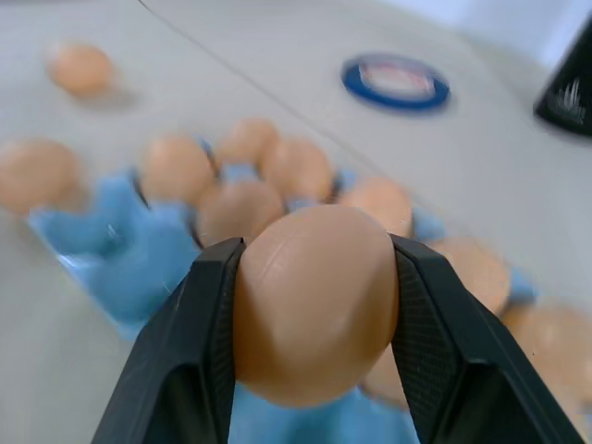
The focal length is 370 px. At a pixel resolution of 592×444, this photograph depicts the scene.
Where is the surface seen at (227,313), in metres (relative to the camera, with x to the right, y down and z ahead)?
(-0.012, 0.017, 0.070)

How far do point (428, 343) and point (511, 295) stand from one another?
0.441 feet

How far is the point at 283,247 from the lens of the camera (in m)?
0.08

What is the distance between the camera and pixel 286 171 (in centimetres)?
22.7

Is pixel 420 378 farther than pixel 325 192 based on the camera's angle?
No

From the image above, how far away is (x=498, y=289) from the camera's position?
0.563 feet

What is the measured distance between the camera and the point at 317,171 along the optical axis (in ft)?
0.76

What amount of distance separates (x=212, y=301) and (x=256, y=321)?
0.01 metres

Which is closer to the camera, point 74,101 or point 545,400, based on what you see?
point 545,400

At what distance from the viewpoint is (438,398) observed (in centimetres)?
6.2

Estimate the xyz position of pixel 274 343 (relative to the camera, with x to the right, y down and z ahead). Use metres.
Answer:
(-0.004, 0.024, 0.073)

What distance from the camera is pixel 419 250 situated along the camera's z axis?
3.23 inches

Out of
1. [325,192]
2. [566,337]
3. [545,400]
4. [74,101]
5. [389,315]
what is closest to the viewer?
[545,400]

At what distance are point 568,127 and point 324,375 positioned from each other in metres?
0.45

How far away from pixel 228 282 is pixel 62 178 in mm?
200

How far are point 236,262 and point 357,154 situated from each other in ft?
0.84

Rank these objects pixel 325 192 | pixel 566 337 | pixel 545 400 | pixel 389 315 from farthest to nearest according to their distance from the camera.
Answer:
pixel 325 192 > pixel 566 337 > pixel 389 315 > pixel 545 400

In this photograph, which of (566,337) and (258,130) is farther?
(258,130)

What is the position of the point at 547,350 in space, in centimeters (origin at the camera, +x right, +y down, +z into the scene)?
(10.8, 5.4, 15.2)

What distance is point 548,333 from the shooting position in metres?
0.16

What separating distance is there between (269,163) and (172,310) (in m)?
0.18

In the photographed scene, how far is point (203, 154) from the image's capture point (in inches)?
9.09

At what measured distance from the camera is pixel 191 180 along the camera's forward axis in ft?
0.71
